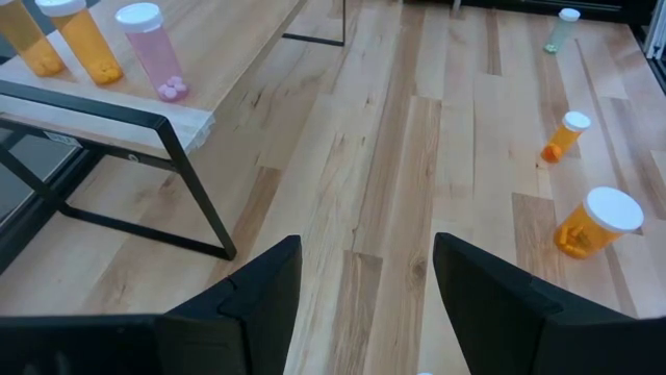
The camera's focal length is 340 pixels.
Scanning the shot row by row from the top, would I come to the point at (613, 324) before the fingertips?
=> No
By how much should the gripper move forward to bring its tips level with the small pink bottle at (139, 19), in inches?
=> 5.2in
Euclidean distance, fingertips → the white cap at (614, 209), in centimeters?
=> 30.1cm
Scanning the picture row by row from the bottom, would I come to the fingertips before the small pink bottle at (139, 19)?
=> Yes
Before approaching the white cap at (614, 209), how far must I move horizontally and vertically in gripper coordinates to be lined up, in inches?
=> Right: 9.3in and down: 2.4in
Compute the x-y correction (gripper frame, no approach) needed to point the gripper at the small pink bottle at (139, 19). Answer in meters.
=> Left: 0.132m and up: 0.085m
